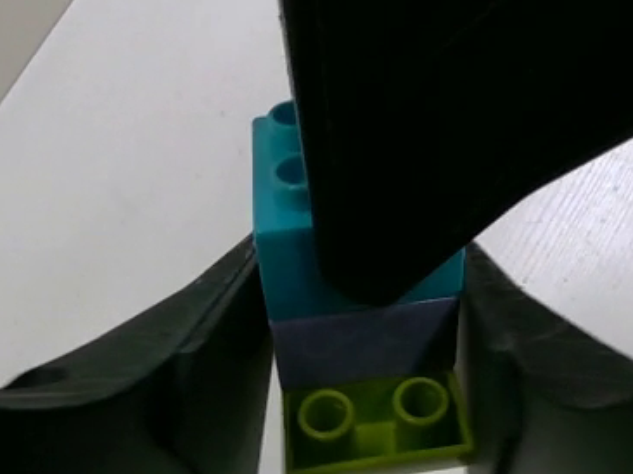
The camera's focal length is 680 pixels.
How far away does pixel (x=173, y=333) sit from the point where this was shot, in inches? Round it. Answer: about 4 in
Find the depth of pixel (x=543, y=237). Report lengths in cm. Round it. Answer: about 35 cm
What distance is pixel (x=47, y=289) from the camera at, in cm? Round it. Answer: about 49 cm
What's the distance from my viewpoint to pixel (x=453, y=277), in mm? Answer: about 110 mm
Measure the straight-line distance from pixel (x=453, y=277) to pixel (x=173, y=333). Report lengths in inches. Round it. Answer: about 2 in
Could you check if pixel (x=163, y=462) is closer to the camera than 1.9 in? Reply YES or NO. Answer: NO
